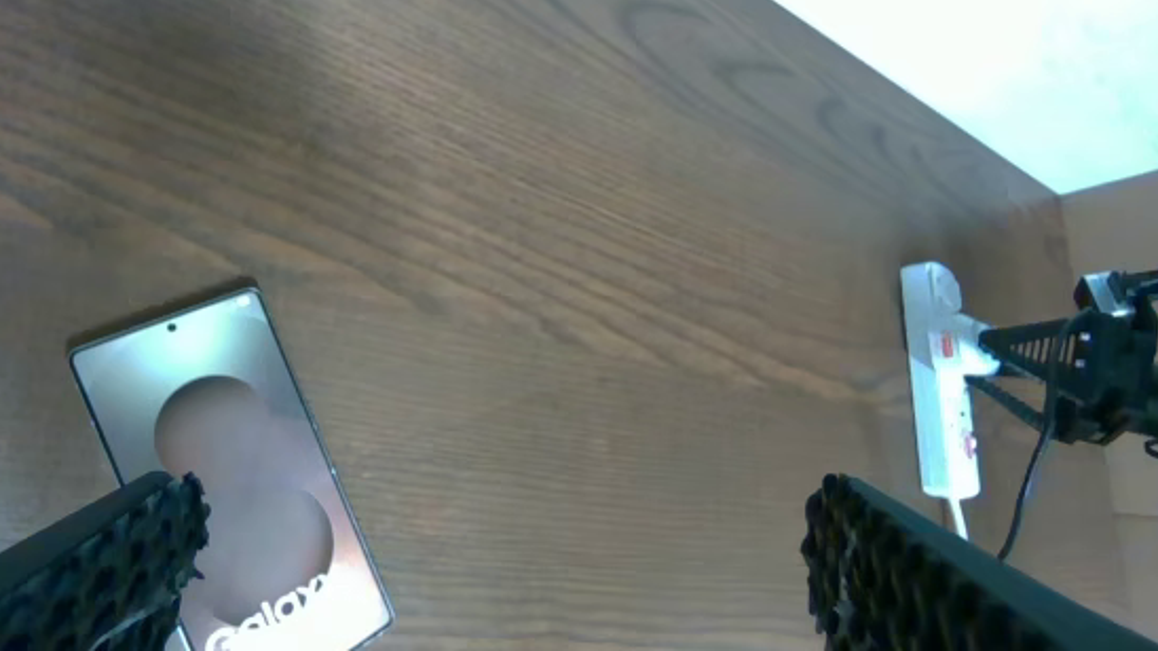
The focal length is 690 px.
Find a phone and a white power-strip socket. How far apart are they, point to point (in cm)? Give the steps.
Phone: pixel (197, 408), depth: about 27.7 cm
White power-strip socket: pixel (949, 358), depth: about 58.0 cm
Difference across the image: about 50.3 cm
Depth difference = 58.0 - 27.7 = 30.3 cm
Distance = sqrt(difference across the image^2 + depth difference^2) = sqrt(50.3^2 + 30.3^2) = 58.7 cm
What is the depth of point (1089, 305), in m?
0.546
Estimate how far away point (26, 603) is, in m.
0.067
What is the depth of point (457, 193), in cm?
38.1
